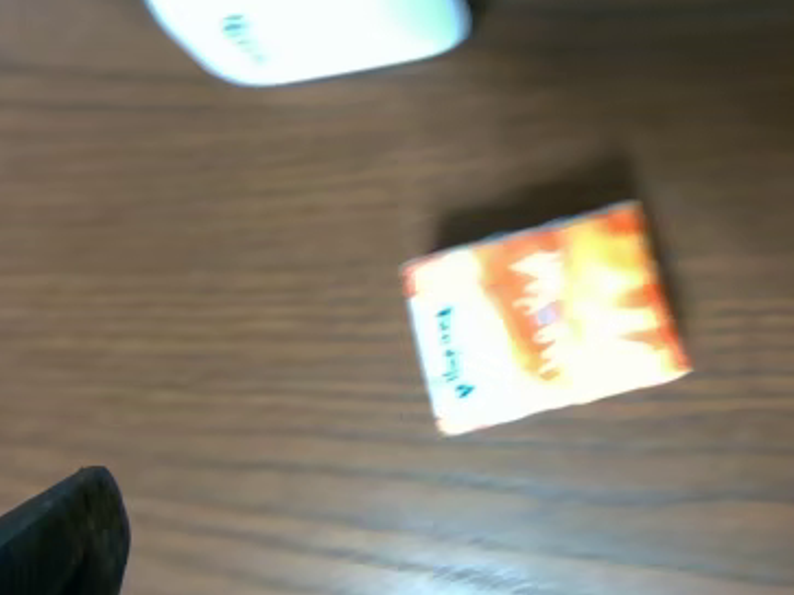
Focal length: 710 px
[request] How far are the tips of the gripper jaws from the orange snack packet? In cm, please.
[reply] 11.7 centimeters
